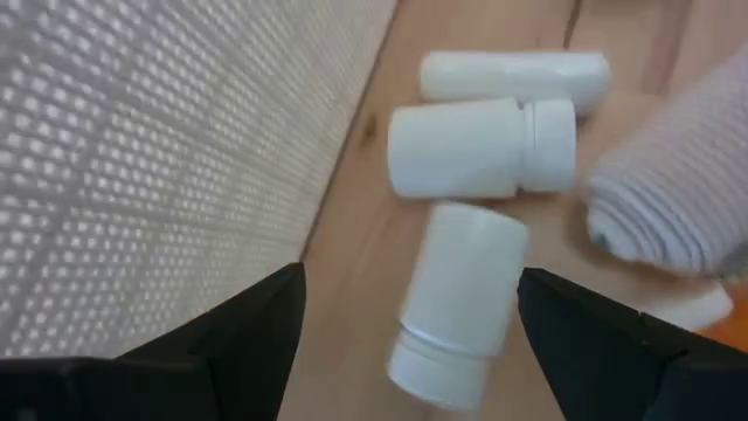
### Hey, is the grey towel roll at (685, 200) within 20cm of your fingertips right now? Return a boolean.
True

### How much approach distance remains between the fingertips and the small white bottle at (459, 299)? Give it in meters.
The gripper's remaining advance to be level with the small white bottle at (459, 299) is 0.022m.

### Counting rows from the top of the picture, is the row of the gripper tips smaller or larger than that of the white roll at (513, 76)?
The row number is larger for the gripper tips.

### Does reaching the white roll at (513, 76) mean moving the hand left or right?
To grasp the white roll at (513, 76), the jaws have to slide right.

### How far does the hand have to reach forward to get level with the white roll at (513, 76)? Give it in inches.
In the pointing direction, the distance still to close between the jaws and the white roll at (513, 76) is 2.8in.

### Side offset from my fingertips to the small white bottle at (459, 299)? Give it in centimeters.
Taken left-right from the claw, the small white bottle at (459, 299) is located 2.0cm to the right.

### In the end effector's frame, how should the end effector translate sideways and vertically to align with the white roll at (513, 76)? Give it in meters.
To center the white roll at (513, 76) on the tool axis, the gripper moves 0.047m to the right and 0.056m up.

